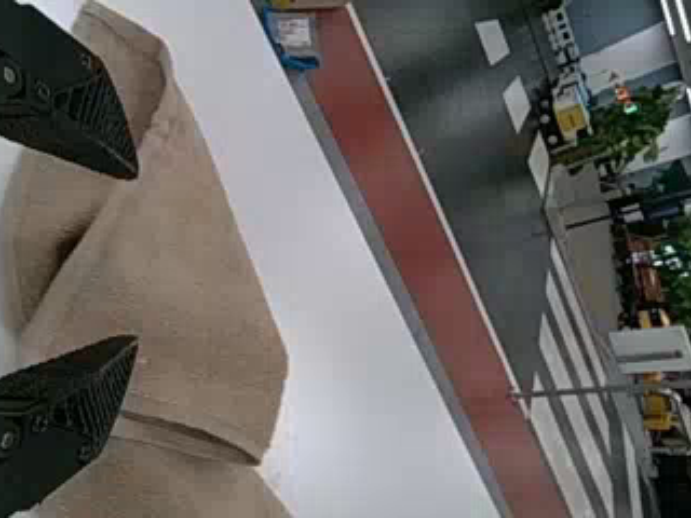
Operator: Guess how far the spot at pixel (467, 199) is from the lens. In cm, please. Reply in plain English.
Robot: 372cm, roughly.
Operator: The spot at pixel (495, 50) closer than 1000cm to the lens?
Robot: yes
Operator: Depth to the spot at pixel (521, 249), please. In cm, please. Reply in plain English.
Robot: It's 467cm away.
